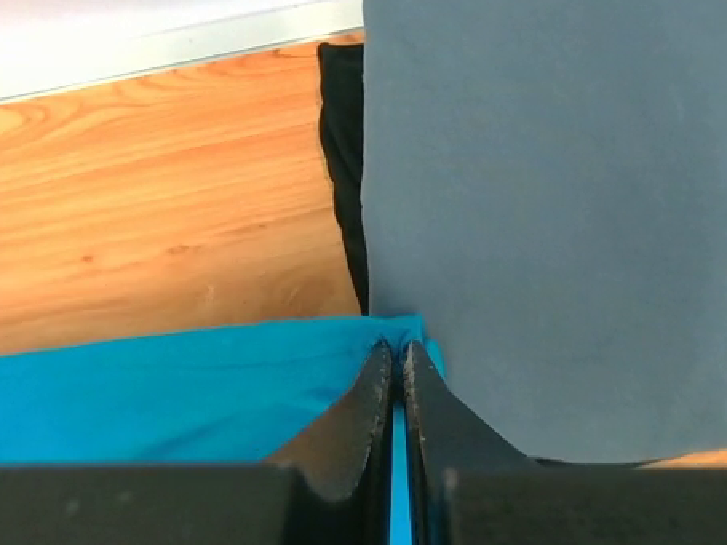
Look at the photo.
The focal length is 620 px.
What's the range from the camera to the folded slate-grey t-shirt at (636, 189)?
22.5 cm from the camera.
So is the point at (660, 248) further from the camera than 9 cm, would you say? True or false?
True
Which one is deeper in the image, the point at (43, 87) or the point at (582, 398)?
the point at (43, 87)
